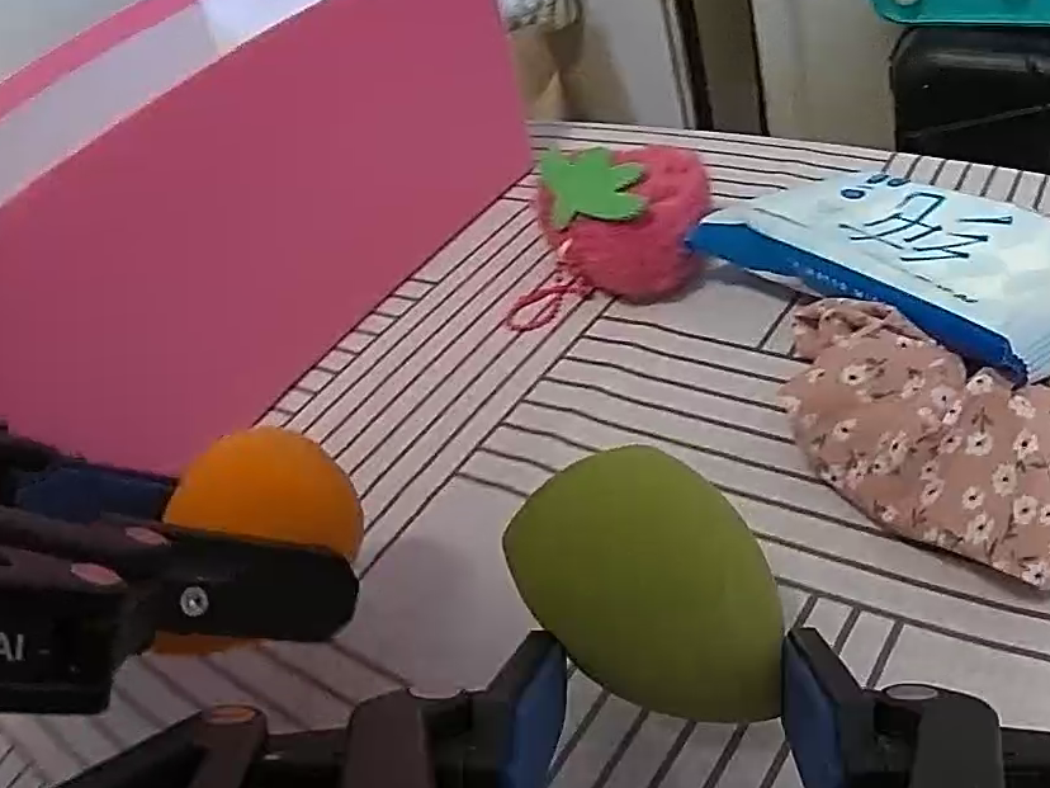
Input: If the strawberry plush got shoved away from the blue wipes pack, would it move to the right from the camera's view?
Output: no
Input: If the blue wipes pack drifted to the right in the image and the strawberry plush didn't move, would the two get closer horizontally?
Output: no
